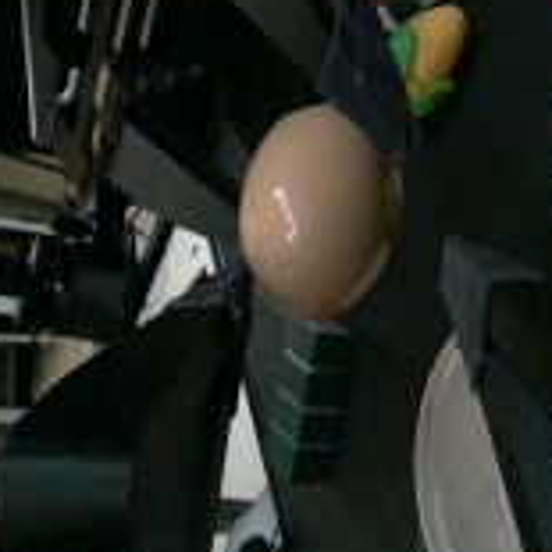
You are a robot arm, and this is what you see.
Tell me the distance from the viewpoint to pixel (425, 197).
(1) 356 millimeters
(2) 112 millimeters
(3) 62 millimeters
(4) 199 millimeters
1
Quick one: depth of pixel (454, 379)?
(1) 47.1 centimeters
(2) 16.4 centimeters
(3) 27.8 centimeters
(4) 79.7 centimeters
3
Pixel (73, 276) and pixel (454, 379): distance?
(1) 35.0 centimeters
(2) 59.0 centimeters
2
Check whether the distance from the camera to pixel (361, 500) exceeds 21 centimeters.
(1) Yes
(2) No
1
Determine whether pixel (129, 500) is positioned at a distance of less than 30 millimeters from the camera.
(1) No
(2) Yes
1
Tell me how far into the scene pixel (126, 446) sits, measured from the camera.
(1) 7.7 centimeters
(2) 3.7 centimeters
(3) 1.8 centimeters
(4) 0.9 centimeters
1
